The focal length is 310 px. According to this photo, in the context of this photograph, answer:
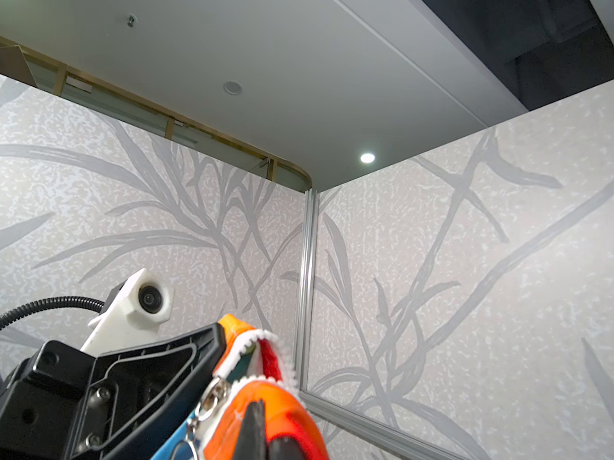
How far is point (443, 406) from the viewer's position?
1.918 ft

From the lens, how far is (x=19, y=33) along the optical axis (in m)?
1.689

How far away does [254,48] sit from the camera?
1.832 metres

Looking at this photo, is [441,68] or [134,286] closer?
[134,286]

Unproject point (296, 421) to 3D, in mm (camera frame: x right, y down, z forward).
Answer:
(-3, 48, 80)

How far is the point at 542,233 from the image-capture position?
54.2cm

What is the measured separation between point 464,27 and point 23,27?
2.679 metres

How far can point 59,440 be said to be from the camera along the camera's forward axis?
119 mm

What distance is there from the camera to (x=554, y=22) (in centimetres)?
210.3

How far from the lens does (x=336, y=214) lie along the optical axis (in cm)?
89.3

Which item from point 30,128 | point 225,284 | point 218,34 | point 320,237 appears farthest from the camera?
point 218,34

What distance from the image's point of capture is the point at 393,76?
2.049 metres

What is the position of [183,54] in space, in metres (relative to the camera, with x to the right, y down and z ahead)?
(-0.782, -1.030, 1.870)

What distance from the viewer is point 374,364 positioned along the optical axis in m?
0.703

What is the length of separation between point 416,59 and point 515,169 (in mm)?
1613

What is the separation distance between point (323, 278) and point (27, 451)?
78.6 centimetres

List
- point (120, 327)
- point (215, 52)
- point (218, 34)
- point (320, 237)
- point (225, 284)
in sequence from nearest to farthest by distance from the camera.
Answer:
point (120, 327)
point (225, 284)
point (320, 237)
point (218, 34)
point (215, 52)

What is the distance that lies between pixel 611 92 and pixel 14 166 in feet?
3.221

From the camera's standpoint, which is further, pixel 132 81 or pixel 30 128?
pixel 132 81

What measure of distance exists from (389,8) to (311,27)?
0.388 m

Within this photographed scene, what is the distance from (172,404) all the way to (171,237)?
2.064 ft

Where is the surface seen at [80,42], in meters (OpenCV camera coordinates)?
(-1.406, -1.095, 1.756)

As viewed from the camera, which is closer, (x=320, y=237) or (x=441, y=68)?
(x=320, y=237)
